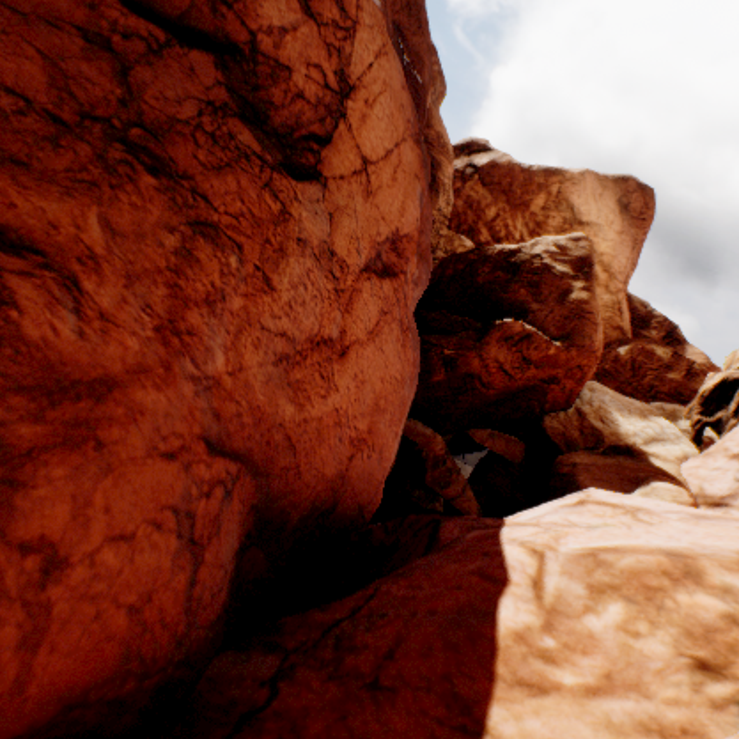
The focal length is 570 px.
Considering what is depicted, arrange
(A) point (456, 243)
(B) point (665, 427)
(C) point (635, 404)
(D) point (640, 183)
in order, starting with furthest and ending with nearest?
1. (D) point (640, 183)
2. (A) point (456, 243)
3. (C) point (635, 404)
4. (B) point (665, 427)

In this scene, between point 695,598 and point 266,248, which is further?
point 266,248

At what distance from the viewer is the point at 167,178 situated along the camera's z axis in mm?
7678

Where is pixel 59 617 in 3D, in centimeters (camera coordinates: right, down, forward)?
(-284, 224, 533)

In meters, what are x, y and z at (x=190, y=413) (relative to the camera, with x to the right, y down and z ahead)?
(-2.27, 0.53, 7.20)

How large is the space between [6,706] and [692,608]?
721 centimetres

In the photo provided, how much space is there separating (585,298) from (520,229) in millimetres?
16974

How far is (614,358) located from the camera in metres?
45.6

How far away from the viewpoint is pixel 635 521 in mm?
9182

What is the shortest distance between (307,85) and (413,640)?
10427 millimetres

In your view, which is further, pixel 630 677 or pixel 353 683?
pixel 353 683

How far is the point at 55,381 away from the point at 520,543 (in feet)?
21.4

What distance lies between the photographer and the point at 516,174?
43731 mm

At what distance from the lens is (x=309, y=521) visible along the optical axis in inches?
460

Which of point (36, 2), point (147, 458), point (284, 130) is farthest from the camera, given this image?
point (284, 130)

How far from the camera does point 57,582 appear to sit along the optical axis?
529 cm

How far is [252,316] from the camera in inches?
348

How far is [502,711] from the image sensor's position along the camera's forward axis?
646 centimetres

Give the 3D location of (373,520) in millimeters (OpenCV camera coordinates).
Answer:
(101, 4788, 18902)

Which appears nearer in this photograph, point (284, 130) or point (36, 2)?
point (36, 2)

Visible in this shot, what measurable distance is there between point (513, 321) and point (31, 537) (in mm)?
25243

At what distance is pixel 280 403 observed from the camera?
9941 mm

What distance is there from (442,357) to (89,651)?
23.7 meters
